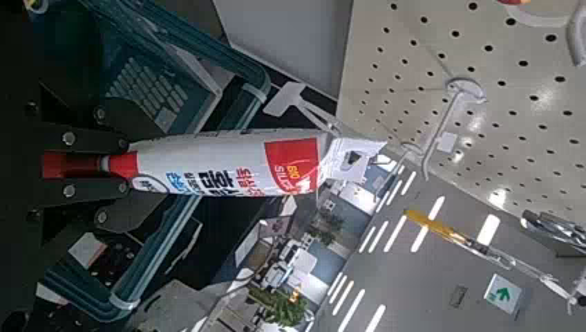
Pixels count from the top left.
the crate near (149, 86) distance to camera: 14.9 inches
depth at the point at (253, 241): 70.1 inches
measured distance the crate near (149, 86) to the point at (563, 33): 16.0 inches
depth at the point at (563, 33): 8.1 inches
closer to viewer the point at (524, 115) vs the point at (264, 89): The point at (264, 89)
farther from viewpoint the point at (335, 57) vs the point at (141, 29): The point at (335, 57)
